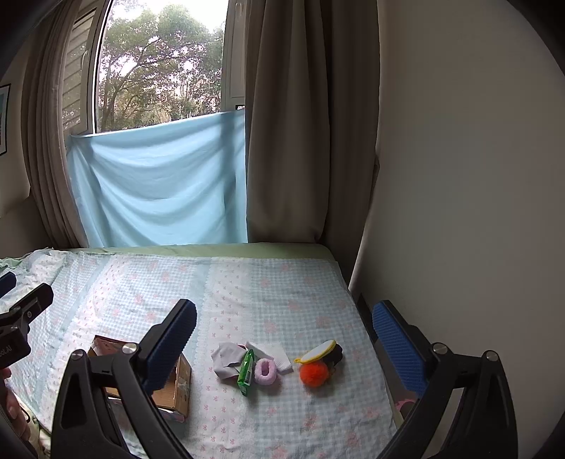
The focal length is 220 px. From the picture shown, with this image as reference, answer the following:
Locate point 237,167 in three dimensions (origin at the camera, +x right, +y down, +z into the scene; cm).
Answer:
(-24.2, -39.1, 107.5)

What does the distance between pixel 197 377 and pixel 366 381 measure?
475 millimetres

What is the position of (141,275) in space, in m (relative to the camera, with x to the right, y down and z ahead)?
(-0.634, 0.149, 0.811)

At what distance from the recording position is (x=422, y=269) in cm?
58.3

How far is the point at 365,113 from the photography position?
0.73 metres

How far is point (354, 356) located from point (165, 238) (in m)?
1.23

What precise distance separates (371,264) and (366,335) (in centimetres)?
40.4

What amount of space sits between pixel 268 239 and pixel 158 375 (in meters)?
1.03

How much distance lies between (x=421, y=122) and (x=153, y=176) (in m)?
1.27

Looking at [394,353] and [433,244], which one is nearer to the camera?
[394,353]

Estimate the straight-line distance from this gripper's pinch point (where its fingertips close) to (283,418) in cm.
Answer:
48.6

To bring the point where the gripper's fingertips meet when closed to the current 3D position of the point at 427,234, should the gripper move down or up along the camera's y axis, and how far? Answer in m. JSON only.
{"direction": "up", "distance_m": 0.058}

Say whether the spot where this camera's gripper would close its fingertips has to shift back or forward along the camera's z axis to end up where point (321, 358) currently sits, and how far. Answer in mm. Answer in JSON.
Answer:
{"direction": "forward", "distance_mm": 381}

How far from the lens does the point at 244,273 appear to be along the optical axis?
86.7 cm

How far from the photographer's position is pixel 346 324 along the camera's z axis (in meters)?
0.66

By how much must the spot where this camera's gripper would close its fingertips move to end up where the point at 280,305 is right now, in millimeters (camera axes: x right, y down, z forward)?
(-12, 185, 604)

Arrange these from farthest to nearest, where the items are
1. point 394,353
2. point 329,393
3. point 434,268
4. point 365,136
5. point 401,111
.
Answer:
point 365,136
point 401,111
point 434,268
point 329,393
point 394,353

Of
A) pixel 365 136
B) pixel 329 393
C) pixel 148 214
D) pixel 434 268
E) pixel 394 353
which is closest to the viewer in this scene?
pixel 394 353

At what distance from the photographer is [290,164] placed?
0.85 metres

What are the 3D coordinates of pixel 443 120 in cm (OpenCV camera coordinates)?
(44.9, -33.9, 41.1)

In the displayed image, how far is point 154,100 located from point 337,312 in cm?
134.1

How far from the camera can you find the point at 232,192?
1.15 m

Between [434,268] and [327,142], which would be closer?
[434,268]

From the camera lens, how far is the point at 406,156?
0.63 metres

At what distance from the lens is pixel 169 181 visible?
1.05 m

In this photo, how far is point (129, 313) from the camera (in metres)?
0.63

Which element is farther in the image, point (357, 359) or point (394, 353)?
point (357, 359)
